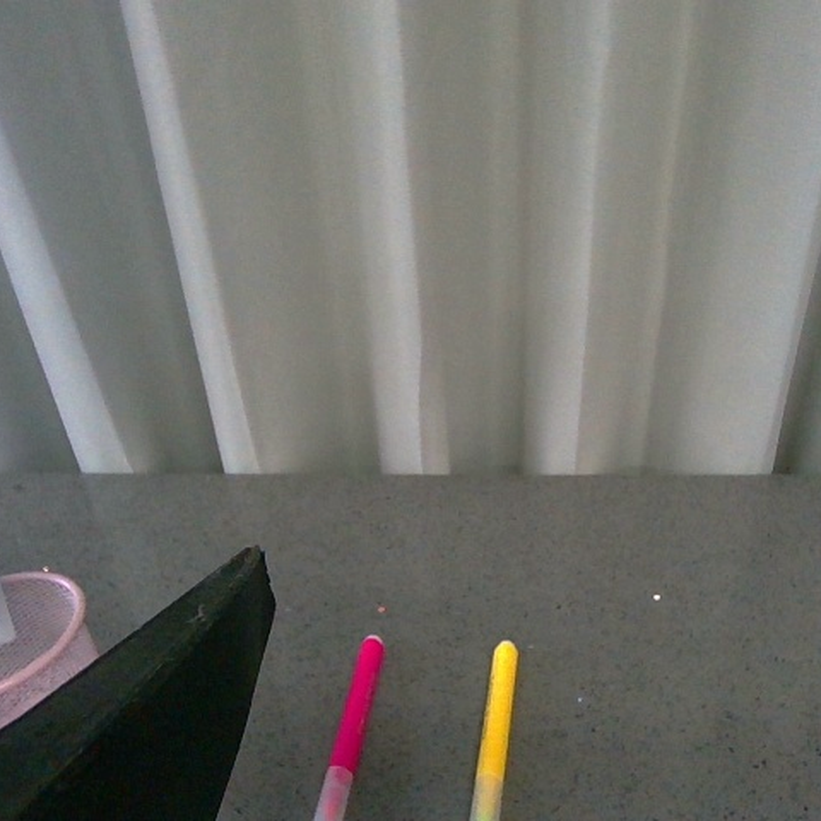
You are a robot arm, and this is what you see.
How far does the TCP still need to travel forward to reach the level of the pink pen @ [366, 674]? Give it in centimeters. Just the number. 21.4
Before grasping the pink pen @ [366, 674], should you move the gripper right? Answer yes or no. no
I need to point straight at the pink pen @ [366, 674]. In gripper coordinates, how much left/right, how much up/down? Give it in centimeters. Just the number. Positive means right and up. (-8.2, -28.5)
